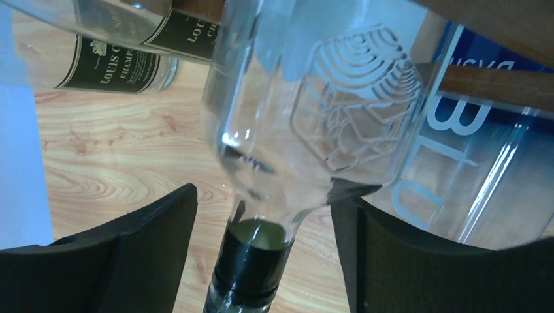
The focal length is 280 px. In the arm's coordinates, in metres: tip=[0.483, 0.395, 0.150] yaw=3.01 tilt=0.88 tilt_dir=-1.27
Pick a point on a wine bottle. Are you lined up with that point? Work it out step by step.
Wine bottle: pixel (51, 58)
Going straight down, the gripper lands at: (326, 166)
Error right in the picture ≈ -0.166 m
Error up in the picture ≈ 0.084 m
Picture right, in the arm's axes = (cos(yaw), sin(yaw)) = (cos(3.01), sin(3.01)) = (-0.991, 0.131)
Picture up, in the arm's axes = (-sin(yaw), cos(yaw)) = (-0.131, -0.991)
Move = error right · picture right + error up · picture up = -0.166 · (-0.991, 0.131) + 0.084 · (-0.131, -0.991) = (0.154, -0.105) m
New position = tip + move = (0.483, 0.395) + (0.154, -0.105) = (0.637, 0.290) m
Distance to move = √(0.154² + (-0.105)²) = 0.186 m
Lined up (within 0.02 m)? 0.186 ≥ 0.02, so no
